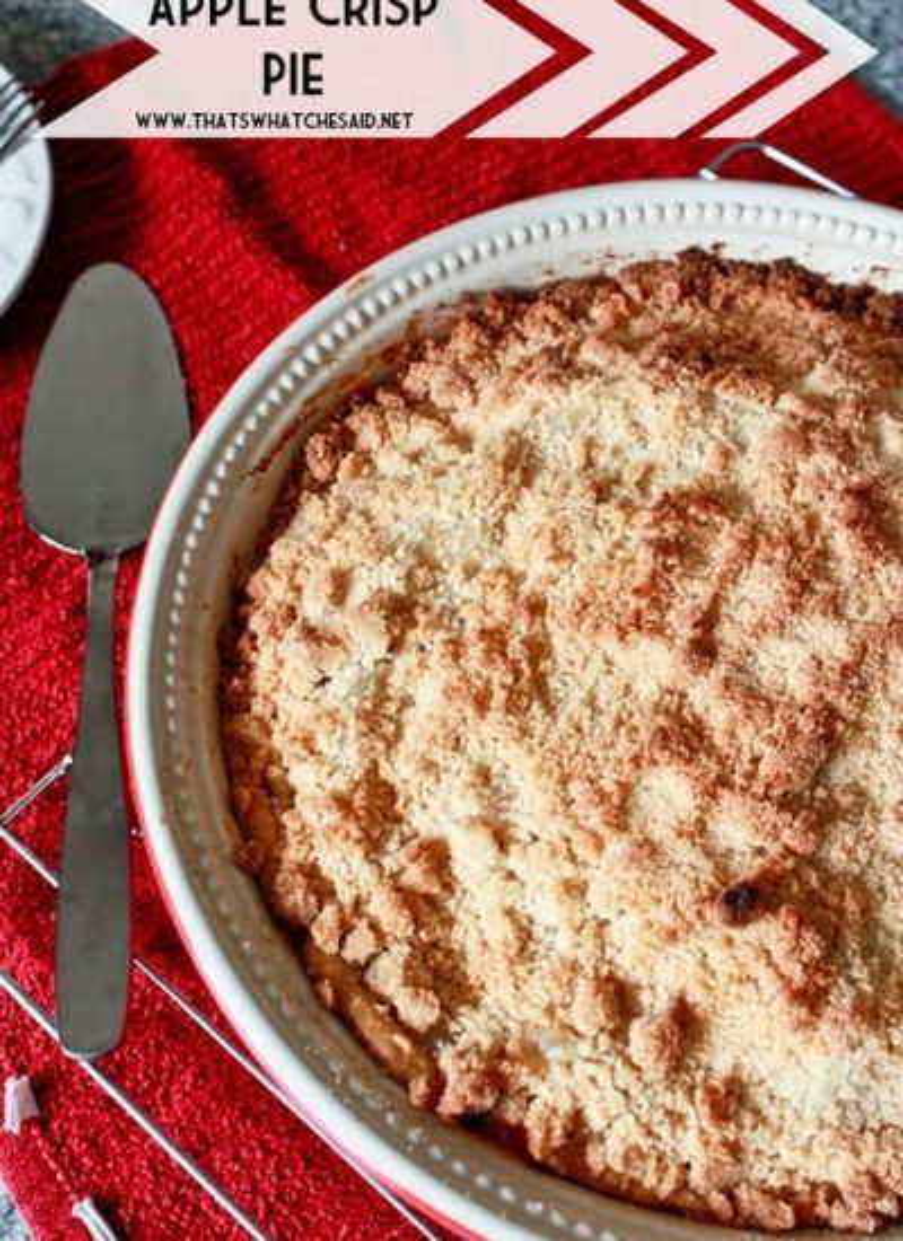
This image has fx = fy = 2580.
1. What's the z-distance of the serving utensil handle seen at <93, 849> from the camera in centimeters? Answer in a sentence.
Looking through the camera, the serving utensil handle seen at <93, 849> is about 80.4 centimeters away.
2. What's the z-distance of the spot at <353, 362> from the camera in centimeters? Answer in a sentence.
Looking through the camera, the spot at <353, 362> is about 81.8 centimeters away.
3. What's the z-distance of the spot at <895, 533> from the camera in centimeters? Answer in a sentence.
Looking through the camera, the spot at <895, 533> is about 77.8 centimeters away.
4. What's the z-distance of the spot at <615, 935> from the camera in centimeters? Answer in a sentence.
Looking through the camera, the spot at <615, 935> is about 74.5 centimeters away.
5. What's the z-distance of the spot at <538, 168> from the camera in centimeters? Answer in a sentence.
Looking through the camera, the spot at <538, 168> is about 93.5 centimeters away.
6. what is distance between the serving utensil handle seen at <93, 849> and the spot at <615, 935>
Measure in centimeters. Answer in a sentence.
The spot at <615, 935> lies at a distance from the serving utensil handle seen at <93, 849> of about 17.0 centimeters.
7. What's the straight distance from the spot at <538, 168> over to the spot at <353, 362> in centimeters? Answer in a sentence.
In the real scene, the spot at <538, 168> and the spot at <353, 362> are separated by 15.7 centimeters, point to point.
